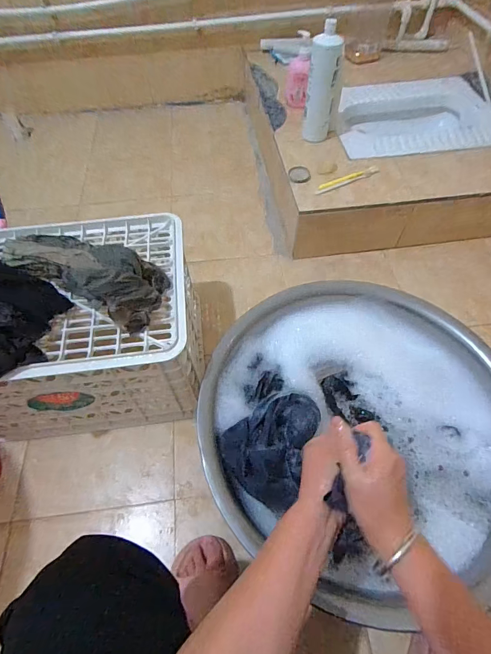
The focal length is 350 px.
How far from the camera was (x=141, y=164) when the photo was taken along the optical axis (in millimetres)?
1251

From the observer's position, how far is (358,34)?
1.35 meters

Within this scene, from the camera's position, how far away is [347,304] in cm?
70.7

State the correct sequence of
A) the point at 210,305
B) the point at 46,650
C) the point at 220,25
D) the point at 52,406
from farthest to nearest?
the point at 220,25
the point at 210,305
the point at 52,406
the point at 46,650

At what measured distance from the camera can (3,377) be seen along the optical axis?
51.3 centimetres

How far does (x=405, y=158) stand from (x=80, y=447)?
1099 mm

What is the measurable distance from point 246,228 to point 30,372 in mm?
739

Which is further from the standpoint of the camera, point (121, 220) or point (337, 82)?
point (337, 82)

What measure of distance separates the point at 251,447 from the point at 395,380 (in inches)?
12.16

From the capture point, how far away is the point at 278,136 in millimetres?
1052

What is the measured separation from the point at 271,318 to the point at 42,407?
0.46 m

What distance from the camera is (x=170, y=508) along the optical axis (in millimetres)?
655

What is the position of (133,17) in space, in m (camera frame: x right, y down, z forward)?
(-0.432, -1.197, 1.344)

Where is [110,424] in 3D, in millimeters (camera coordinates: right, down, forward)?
(-280, 203, 722)

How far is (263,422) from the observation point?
0.57 metres

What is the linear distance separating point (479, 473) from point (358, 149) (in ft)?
2.88

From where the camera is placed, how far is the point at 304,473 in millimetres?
366

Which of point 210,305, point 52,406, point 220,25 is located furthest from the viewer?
point 220,25

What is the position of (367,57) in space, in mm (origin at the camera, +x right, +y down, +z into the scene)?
(466, -1032, 1334)

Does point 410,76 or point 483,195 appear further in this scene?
point 410,76

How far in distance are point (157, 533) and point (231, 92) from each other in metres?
1.65

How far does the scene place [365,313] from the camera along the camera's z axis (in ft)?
2.31

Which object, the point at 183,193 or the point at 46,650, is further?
the point at 183,193
